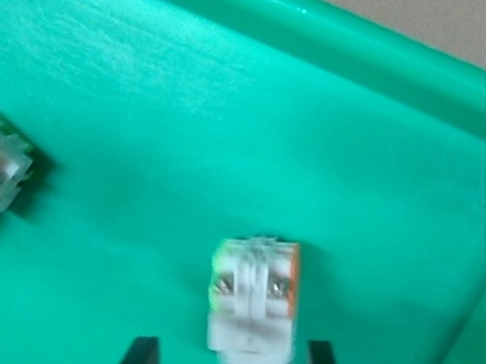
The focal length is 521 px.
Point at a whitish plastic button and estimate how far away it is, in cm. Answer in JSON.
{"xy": [253, 318], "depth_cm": 19.3}
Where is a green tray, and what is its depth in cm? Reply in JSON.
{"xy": [394, 173], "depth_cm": 20.4}
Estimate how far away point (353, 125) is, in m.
0.202
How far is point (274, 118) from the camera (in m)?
0.206
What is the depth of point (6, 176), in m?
0.205
